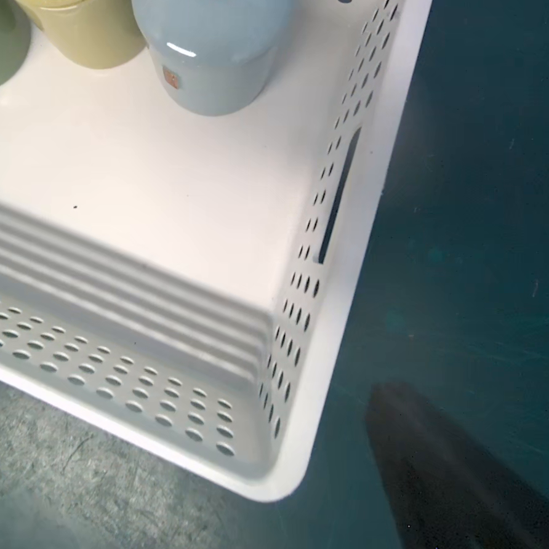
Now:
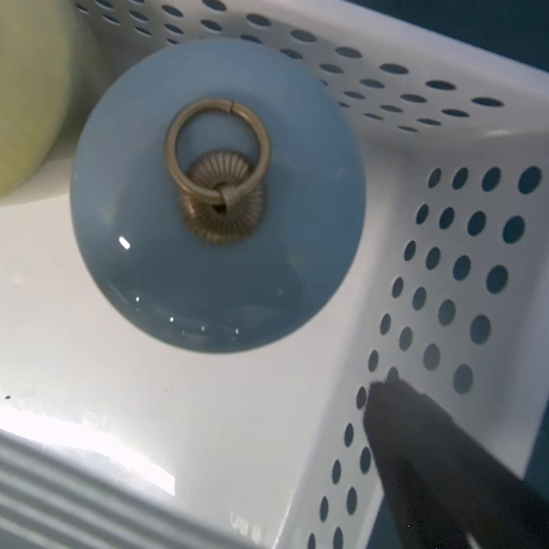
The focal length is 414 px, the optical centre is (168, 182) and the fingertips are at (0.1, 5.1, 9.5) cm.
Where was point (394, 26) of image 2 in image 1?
out of view
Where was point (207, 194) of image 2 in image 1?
out of view
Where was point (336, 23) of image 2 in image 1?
out of view
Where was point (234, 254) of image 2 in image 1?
[220, 1]
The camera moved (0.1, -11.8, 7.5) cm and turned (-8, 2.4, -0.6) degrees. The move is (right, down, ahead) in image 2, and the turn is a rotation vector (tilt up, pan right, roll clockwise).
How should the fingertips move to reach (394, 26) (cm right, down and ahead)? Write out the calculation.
Match in image 1: out of view, so can't triangulate
Depth ≈ 10.9 cm
Right of the camera ≈ 5.9 cm
Down from the camera ≈ -3.8 cm
From the fingertips = (right, down, depth) − fingertips = (5.9, -3.8, 10.9) − (0.1, 5.1, 9.5) = (5.8, -8.9, 1.4) cm
Would closing now pinch that exact spot? no
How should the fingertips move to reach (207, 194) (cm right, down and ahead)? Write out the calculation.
Match in image 1: out of view, so can't triangulate
Depth ≈ 9.4 cm
Right of the camera = (x − centre x) × depth / focal length = (207 − 168) × 9.4 / 414 = 0.9 cm
Down from the camera = (y − centre y) × depth / focal length = (194 − 182) × 9.4 / 414 = 0.3 cm
From the fingertips = (right, down, depth) − fingertips = (0.9, 0.3, 9.4) − (0.1, 5.1, 9.5) = (0.8, -4.8, -0.1) cm
Would closing now pinch that exact spot? no
